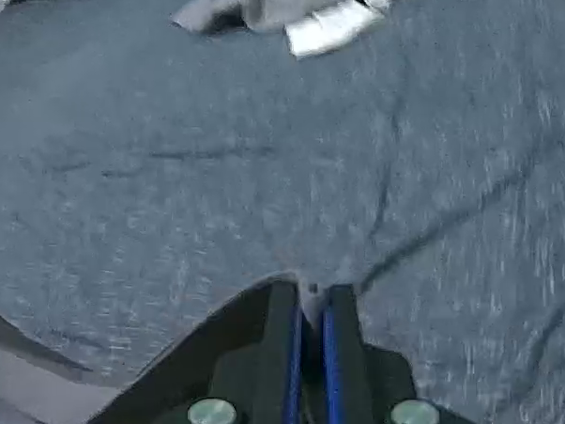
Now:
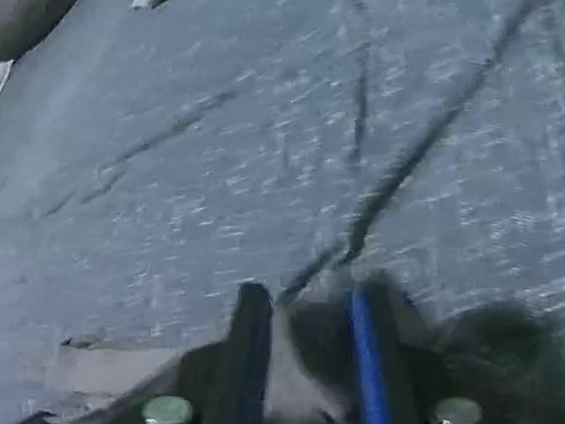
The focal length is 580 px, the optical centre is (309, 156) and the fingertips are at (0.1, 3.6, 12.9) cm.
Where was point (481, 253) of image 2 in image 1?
[444, 314]
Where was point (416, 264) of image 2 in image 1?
[401, 309]
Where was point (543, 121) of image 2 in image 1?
[499, 252]
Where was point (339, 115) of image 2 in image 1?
[364, 200]
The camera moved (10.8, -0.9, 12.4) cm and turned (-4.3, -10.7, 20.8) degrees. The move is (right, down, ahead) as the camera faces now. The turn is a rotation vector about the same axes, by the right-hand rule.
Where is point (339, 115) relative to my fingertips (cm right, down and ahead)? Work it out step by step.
Match in image 1: (364, 200)
Lens distortion: small
With the camera's turn undone = (364, 200) rotated by (4.3, 10.7, -20.8) degrees = (479, 115)
Shift in x = 479 - 339 = 140 px
Pixels from centre = 479 - 309 = 170 px
Depth = (focal length * move right - pixels from centre * move ahead) / shift = (580 * 10.8 - 170 * 12.4) / 140 = (6264 - 2108) / 140 = 4156 / 140 = 29.7 cm
Right of the camera = (x - centre x) * depth / focal length = (339 - 309) * 29.7 / 580 = 1.5 cm
Down from the camera = (y - centre y) * depth / focal length = (115 - 156) * 29.7 / 580 = -2.1 cm
Offset = (right, down, depth) - fingertips = (1.5, -2.1, 29.7) - (0.1, 3.6, 12.9) = (1.4, -5.7, 16.8) cm
If I closed now, would that point be between the fingertips? no
